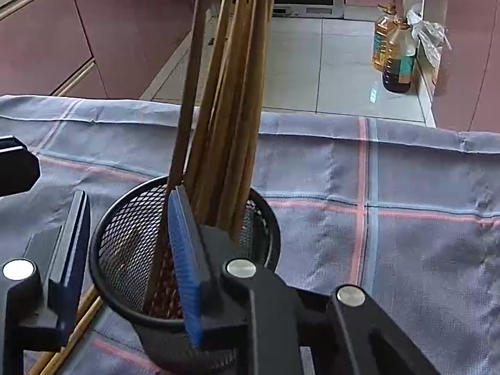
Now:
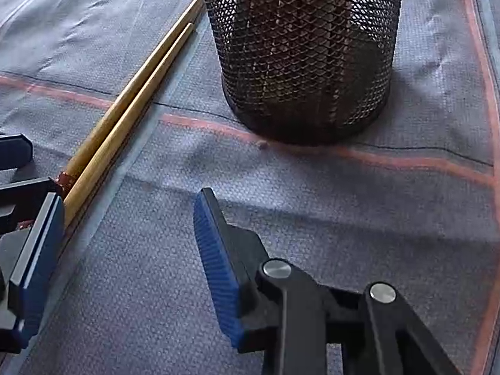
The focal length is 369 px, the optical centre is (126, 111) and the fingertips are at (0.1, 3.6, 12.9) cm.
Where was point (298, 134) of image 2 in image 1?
[181, 369]
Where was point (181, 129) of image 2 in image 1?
[106, 353]
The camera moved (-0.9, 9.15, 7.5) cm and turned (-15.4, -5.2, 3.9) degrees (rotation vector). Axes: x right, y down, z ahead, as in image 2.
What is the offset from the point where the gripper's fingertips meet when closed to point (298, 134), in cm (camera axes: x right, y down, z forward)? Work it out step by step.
Same point in image 1: (181, 369)
Lens distortion: too large to triangulate
Depth ≈ 13.6 cm
Right of the camera ≈ 6.9 cm
Down from the camera ≈ 0.9 cm
Offset = (right, down, depth) − fingertips = (6.9, 0.9, 13.6) − (0.1, 3.6, 12.9) = (6.8, -2.7, 0.7) cm
Would closing now pinch that exact spot? no
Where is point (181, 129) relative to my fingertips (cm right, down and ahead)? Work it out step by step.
Same point in image 1: (106, 353)
Lens distortion: too large to triangulate
Depth ≈ 16.5 cm
Right of the camera = (x − centre x) × depth / focal length = (181 − 126) × 16.5 / 369 = 2.5 cm
Down from the camera = (y − centre y) × depth / focal length = (129 − 111) × 16.5 / 369 = 0.8 cm
Offset = (right, down, depth) − fingertips = (2.5, 0.8, 16.5) − (0.1, 3.6, 12.9) = (2.4, -2.8, 3.6) cm
Would closing now pinch that exact spot? no
